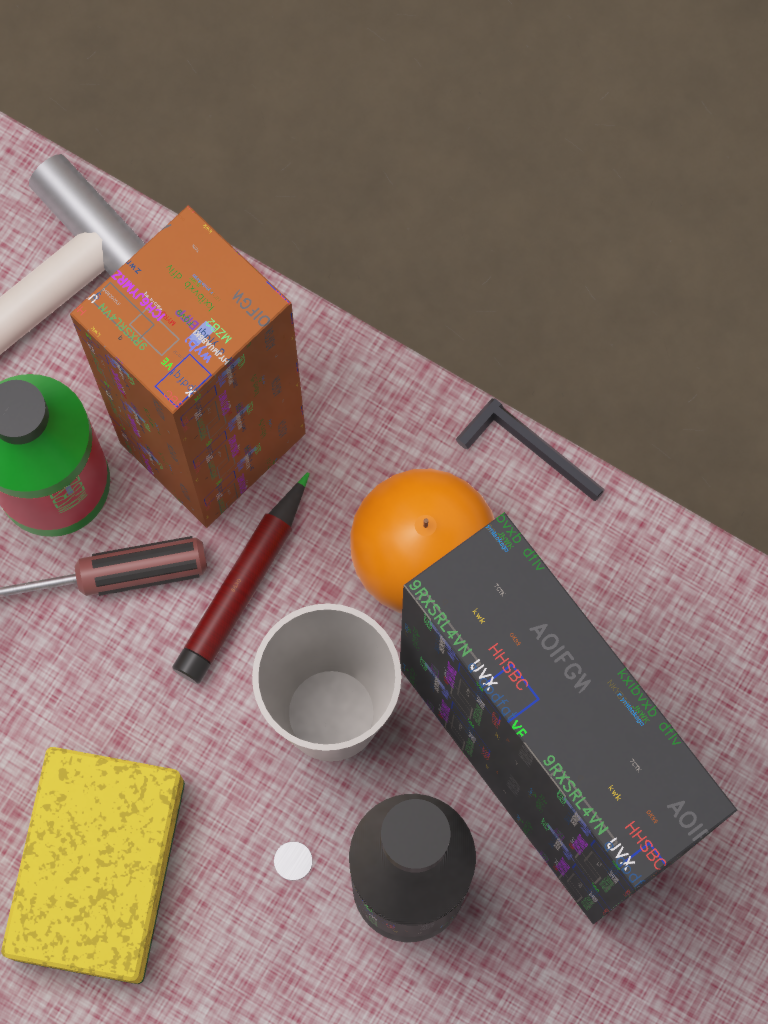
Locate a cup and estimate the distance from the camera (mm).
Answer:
[327,680], 1211 mm

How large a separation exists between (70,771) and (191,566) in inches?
5.08

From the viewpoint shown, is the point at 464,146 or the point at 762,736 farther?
the point at 464,146

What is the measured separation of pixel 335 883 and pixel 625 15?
3.768ft

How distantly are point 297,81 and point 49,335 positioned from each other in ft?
2.846

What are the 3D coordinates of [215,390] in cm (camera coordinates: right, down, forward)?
(-8.0, -5.8, 105.7)

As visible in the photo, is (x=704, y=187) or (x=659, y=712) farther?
(x=704, y=187)

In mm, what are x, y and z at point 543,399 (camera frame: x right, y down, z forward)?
(142, -100, 1994)

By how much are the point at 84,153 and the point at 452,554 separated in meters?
1.129

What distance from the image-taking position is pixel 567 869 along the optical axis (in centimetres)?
113.5

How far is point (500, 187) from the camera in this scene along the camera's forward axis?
2046 millimetres

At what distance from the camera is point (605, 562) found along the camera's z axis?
4.044ft

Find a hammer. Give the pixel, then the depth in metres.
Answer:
[75, 258], 1.251 metres

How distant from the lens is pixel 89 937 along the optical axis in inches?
45.15

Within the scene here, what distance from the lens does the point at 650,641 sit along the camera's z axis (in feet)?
4.007

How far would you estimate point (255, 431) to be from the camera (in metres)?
1.166

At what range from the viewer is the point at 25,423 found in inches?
43.76

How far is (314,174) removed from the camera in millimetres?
2049

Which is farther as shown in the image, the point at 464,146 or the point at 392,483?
the point at 464,146
